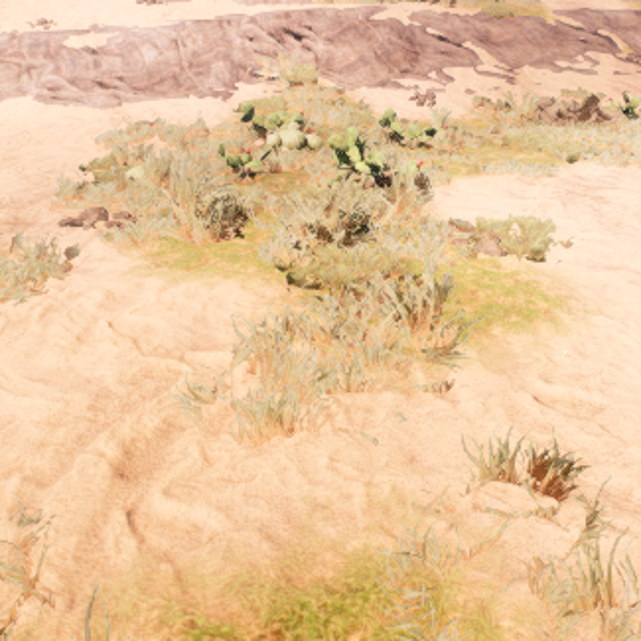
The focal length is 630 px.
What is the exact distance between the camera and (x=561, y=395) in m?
2.37

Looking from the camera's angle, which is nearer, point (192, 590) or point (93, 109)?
point (192, 590)

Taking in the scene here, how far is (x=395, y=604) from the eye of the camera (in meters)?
1.60

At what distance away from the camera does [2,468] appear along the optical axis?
2.24 m

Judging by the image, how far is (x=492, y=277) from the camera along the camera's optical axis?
3.39 metres

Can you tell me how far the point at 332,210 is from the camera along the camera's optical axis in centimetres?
390

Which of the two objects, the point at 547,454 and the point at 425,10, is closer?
the point at 547,454

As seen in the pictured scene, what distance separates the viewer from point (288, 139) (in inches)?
269

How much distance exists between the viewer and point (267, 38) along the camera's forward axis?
383 inches

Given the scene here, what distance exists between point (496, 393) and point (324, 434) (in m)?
0.69

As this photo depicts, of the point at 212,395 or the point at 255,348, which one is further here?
the point at 255,348

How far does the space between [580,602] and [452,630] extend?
1.04 ft

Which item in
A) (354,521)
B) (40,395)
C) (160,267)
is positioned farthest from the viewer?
(160,267)

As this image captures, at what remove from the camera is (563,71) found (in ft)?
32.3

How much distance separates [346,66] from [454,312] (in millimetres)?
7674

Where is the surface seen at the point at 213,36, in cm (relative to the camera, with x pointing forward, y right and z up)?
(972, -171, 456)

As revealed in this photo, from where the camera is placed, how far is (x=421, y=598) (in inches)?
64.7

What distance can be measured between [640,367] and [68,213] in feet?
14.2

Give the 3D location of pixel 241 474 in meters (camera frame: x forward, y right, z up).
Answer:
(2.14, -0.24, -0.46)

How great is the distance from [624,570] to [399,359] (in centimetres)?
121

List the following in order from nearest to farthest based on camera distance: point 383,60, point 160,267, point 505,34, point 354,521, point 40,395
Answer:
1. point 354,521
2. point 40,395
3. point 160,267
4. point 383,60
5. point 505,34

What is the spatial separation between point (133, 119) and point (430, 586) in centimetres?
822

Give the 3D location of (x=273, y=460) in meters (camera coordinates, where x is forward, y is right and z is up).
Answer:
(2.16, -0.14, -0.43)
